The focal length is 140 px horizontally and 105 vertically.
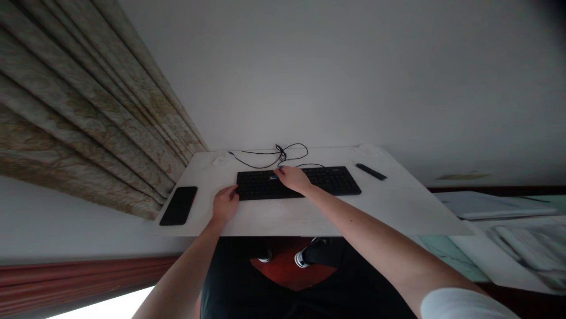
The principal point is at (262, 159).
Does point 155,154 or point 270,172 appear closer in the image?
point 155,154

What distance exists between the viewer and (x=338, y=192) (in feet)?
1.499

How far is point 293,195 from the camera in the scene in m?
0.444

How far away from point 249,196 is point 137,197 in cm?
30.9

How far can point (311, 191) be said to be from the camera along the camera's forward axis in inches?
13.93

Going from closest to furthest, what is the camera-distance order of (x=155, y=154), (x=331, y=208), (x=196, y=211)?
(x=331, y=208) < (x=155, y=154) < (x=196, y=211)

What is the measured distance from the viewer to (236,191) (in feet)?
1.577

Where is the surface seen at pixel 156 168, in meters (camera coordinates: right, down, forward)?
(-0.325, 0.037, 0.425)

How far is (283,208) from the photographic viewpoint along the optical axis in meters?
0.415

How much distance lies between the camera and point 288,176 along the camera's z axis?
39.7cm

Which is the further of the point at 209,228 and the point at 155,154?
the point at 155,154

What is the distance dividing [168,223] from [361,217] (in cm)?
51.5

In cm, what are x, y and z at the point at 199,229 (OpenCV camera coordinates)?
(-18.6, 28.1, 41.6)

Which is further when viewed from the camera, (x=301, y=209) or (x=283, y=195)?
(x=283, y=195)

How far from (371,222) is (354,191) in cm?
22.8

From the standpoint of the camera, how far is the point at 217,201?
414 mm

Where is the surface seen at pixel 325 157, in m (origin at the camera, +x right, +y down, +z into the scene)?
(0.269, -0.006, 0.584)

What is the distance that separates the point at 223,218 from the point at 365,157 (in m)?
0.609

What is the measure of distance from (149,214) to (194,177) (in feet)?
0.660

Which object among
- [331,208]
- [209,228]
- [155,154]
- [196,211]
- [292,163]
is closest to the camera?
[331,208]

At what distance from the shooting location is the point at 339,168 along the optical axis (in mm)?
518

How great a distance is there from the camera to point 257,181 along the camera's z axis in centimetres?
50.5

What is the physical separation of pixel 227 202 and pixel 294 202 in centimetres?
19.9
